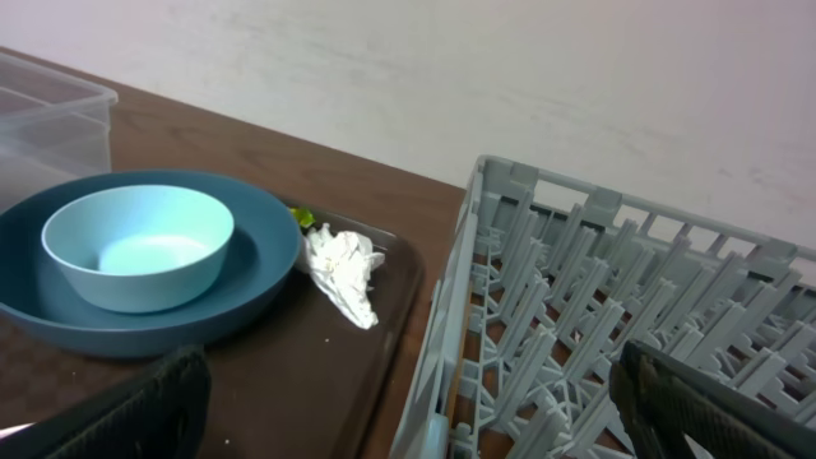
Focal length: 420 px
Would swinging the camera right bring the pale mint bowl at x=137, y=240 closer to the middle of the image?
Answer: no
If this photo were printed on thin paper and viewed from the back against a light, which side would the plate at x=43, y=306 be on, left or right?
Answer: right
